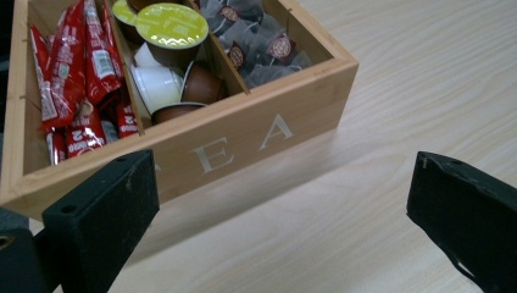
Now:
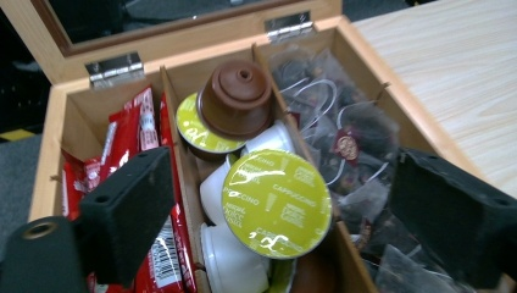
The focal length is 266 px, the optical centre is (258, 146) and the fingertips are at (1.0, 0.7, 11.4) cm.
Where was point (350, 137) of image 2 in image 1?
[232, 9]
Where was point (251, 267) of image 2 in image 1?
[164, 81]
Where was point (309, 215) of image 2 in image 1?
[191, 31]
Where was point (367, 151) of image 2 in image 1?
[245, 18]
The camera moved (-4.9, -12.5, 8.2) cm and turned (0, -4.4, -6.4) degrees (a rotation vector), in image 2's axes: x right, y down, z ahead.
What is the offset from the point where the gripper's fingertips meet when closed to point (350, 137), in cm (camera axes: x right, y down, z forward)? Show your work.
Same point in image 1: (232, 9)
Lens distortion: small
With the camera's turn undone = (232, 9) rotated by (0, 4.4, 6.4) degrees = (268, 8)
Disparity in y = 8 − 137 = -129 px
Pixels from centre = 8 − 146 = -138 px
Depth = (focal length × move down − pixels from centre × move ahead) / disparity = (266 × (-12.5) − (-138) × 8.2) / (-129) = (-3325 − (-1131.6)) / (-129) = -2193.4 / (-129) = 17.0 cm
Right of the camera = (x − centre x) × depth / focal length = (350 − 258) × 17.0 / 266 = 5.9 cm
Down from the camera = (y − centre y) × depth / focal length = (137 − 146) × 17.0 / 266 = -0.6 cm
Offset = (right, down, depth) − fingertips = (5.9, -0.6, 17.0) − (1.0, 0.7, 11.4) = (4.9, -1.3, 5.6) cm
Would the fingertips close on that exact spot? no
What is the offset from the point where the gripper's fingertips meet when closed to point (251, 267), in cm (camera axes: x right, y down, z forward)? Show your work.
Same point in image 1: (164, 81)
Lens distortion: small
With the camera's turn undone = (164, 81) rotated by (0, 4.4, 6.4) degrees = (194, 74)
Disparity in y = 74 − 267 = -193 px
Pixels from centre = 74 − 146 = -72 px
Depth = (focal length × move down − pixels from centre × move ahead) / disparity = (266 × (-12.5) − (-72) × 8.2) / (-193) = (-3325 − (-590.4)) / (-193) = -2734.6 / (-193) = 14.2 cm
Right of the camera = (x − centre x) × depth / focal length = (251 − 258) × 14.2 / 266 = -0.4 cm
Down from the camera = (y − centre y) × depth / focal length = (267 − 146) × 14.2 / 266 = 6.5 cm
Offset = (right, down, depth) − fingertips = (-0.4, 6.5, 14.2) − (1.0, 0.7, 11.4) = (-1.4, 5.8, 2.8) cm
Would the fingertips close on that exact spot? no
